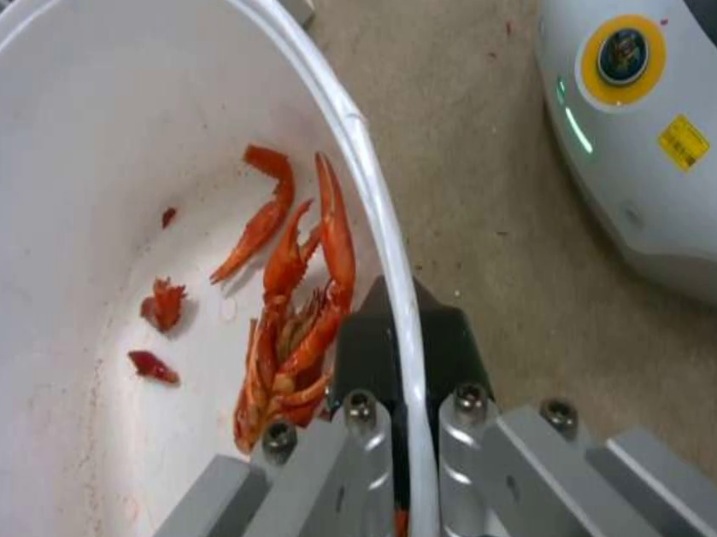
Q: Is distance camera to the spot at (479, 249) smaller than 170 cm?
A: Yes
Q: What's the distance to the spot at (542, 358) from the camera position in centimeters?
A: 71.5 cm.
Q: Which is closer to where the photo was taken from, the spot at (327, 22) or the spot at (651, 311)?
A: The spot at (651, 311) is in front.
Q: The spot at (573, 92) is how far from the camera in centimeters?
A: The depth is 51.8 cm.
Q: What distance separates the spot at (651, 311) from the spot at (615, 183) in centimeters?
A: Around 23.1 cm.
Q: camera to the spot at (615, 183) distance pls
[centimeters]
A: Somewhere near 52.2 cm.
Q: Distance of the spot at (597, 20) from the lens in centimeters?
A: Estimated at 49.7 cm.
